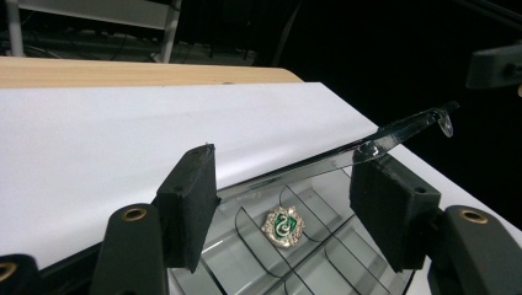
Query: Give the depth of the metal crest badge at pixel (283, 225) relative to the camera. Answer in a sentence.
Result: In this image, the depth of the metal crest badge at pixel (283, 225) is roughly 23.3 cm.
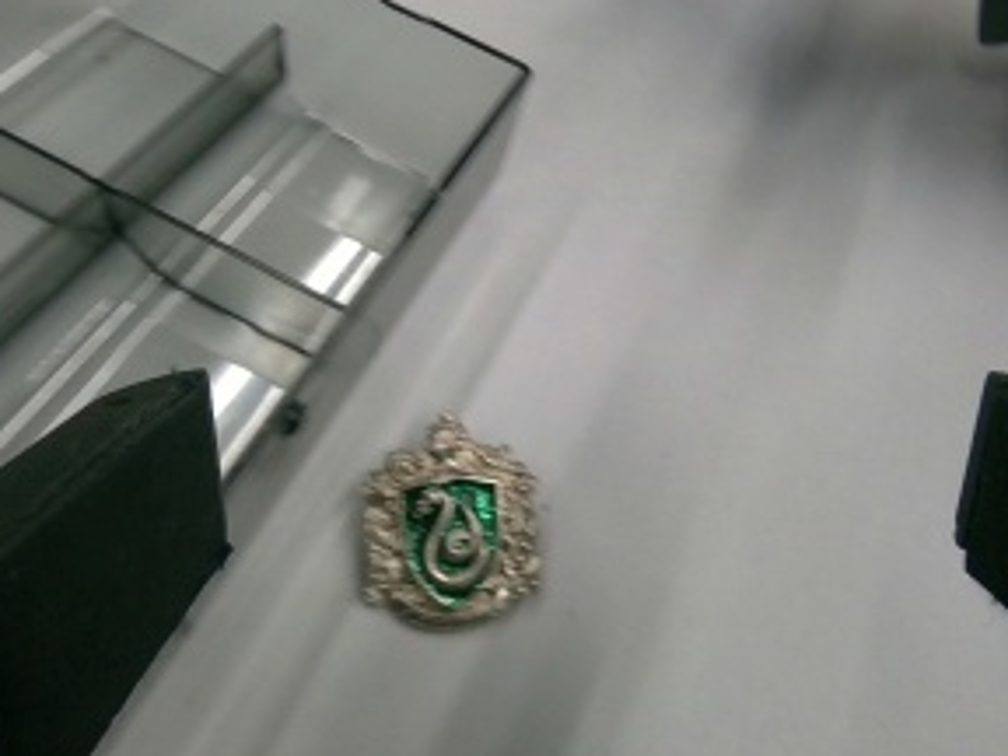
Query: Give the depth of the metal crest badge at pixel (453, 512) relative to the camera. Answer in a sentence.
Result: In this image, the depth of the metal crest badge at pixel (453, 512) is roughly 14.4 cm.
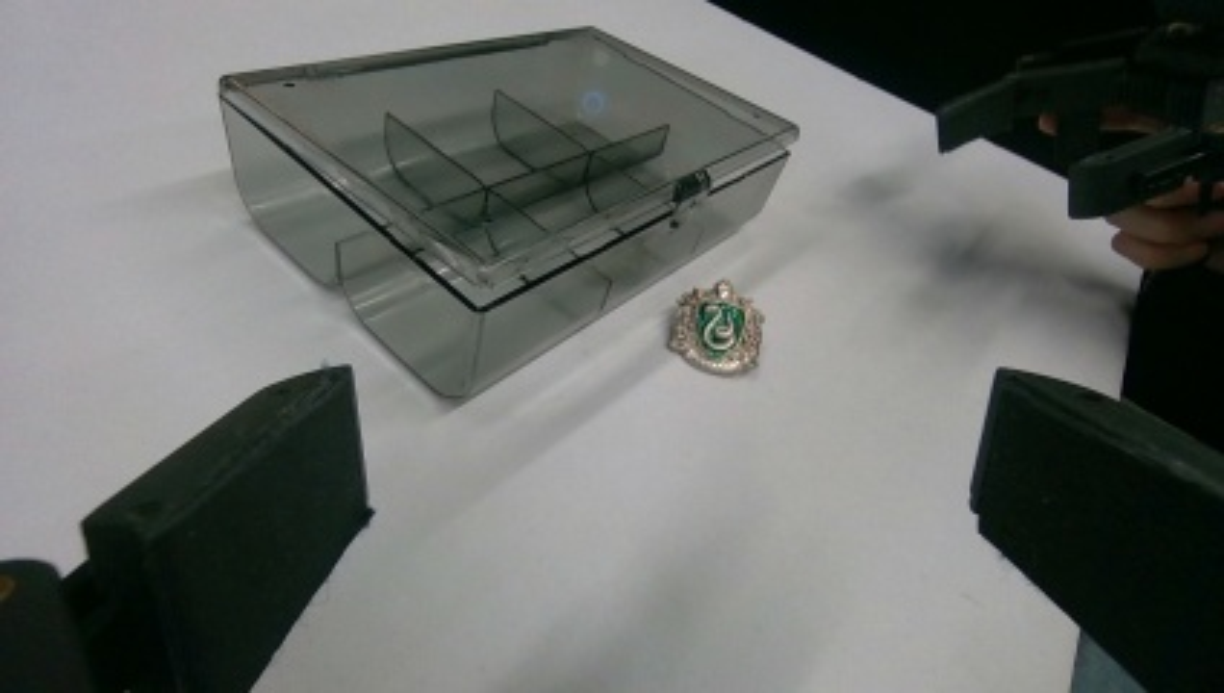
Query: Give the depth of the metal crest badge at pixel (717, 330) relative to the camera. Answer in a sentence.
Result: In this image, the depth of the metal crest badge at pixel (717, 330) is roughly 23.3 cm.
